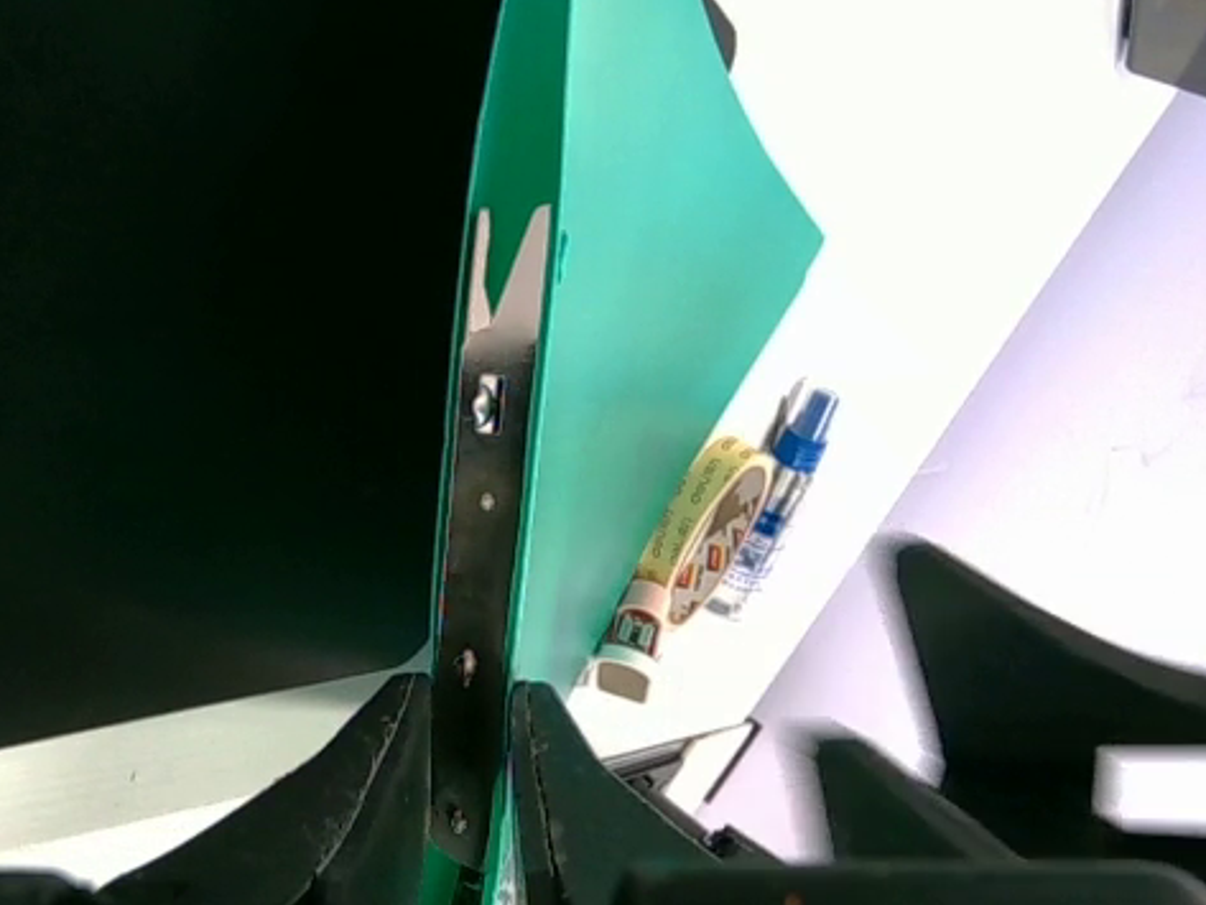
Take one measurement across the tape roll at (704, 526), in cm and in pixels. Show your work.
Physical size ≈ 13.3 cm
Edges: (607, 692), (751, 445)
Size in the image = √((751 − 607)² + (692 − 445)²) = 286 px
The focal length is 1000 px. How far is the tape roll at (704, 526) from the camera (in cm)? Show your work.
Distance = focal length × physical size ÷ size in the image = 1000 × 13.3 ÷ 286 = 46.5 cm
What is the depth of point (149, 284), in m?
0.17
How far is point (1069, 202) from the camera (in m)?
0.70
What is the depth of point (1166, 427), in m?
0.80
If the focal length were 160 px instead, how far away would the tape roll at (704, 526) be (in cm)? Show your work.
Distance = focal length × physical size ÷ size in the image = 160 × 13.3 ÷ 286 = 7.4 cm
